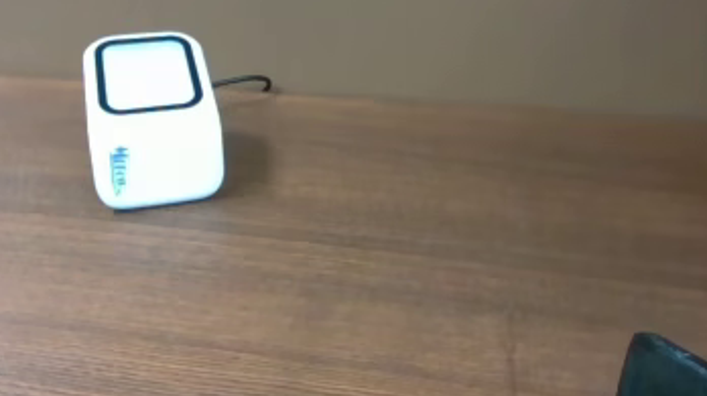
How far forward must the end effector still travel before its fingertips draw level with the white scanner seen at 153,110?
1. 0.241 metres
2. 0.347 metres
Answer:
2
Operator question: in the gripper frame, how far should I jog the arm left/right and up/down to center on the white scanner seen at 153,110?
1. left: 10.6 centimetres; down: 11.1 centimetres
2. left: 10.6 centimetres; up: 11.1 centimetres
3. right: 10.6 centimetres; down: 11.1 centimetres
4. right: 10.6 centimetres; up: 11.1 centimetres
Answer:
1
